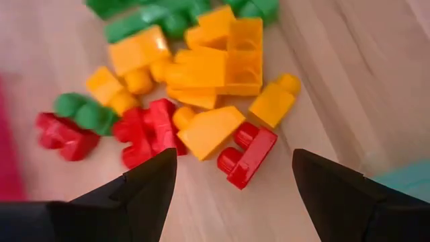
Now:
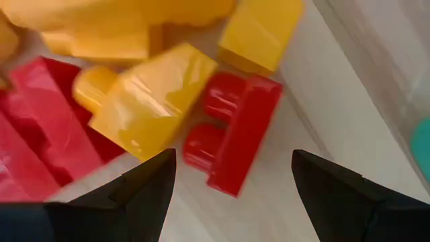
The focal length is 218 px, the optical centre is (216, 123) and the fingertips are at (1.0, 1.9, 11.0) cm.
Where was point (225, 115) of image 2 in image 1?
[244, 145]
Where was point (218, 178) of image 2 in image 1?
[233, 178]
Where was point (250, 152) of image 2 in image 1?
[253, 167]
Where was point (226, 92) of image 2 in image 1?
[247, 133]
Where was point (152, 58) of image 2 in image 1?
[215, 109]
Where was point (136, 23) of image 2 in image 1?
[211, 92]
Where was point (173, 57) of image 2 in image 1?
[224, 111]
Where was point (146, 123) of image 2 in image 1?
[203, 140]
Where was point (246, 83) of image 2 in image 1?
[259, 131]
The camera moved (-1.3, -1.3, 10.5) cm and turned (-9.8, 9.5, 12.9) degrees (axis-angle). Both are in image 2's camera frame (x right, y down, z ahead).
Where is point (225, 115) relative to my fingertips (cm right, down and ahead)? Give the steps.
Match in image 1: (244, 145)
Lens distortion: small
Corrected for the turn = (244, 145) rotated by (9.8, -9.5, -12.9) degrees = (208, 105)
Disparity in x = 208 − 225 = -17 px
Pixels from centre = 208 − 216 = -8 px
Depth = (focal length × move right − pixels from centre × move ahead) ÷ disparity = (218 × (-1.3) − (-8) × 10.5) ÷ (-17) = (-283.4 − (-84)) ÷ (-17) = -199.4 ÷ (-17) = 11.7 cm
Right of the camera = (x − centre x) × depth ÷ focal length = (225 − 216) × 11.7 ÷ 218 = 0.5 cm
Down from the camera = (y − centre y) × depth ÷ focal length = (115 − 123) × 11.7 ÷ 218 = -0.4 cm
Offset = (right, down, depth) − fingertips = (0.5, -0.4, 11.7) − (1.0, 1.9, 11.0) = (-0.5, -2.3, 0.7) cm
Between the fingers? no
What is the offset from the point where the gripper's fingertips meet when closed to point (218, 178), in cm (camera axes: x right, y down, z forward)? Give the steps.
Match in image 1: (233, 178)
Lens distortion: small
Corrected for the turn = (233, 178) rotated by (9.8, -9.5, -12.9) degrees = (204, 139)
Disparity in y = 139 − 178 = -39 px
Pixels from centre = 139 − 123 = 16 px
Depth = (focal length × move down − pixels from centre × move ahead) ÷ disparity = (218 × (-1.3) − 16 × 10.5) ÷ (-39) = (-283.4 − 168) ÷ (-39) = -451.4 ÷ (-39) = 11.6 cm
Right of the camera = (x − centre x) × depth ÷ focal length = (218 − 216) × 11.6 ÷ 218 = 0.1 cm
Down from the camera = (y − centre y) × depth ÷ focal length = (178 − 123) × 11.6 ÷ 218 = 2.9 cm
Offset = (right, down, depth) − fingertips = (0.1, 2.9, 11.6) − (1.0, 1.9, 11.0) = (-0.9, 1.0, 0.6) cm
Between the fingers? maybe
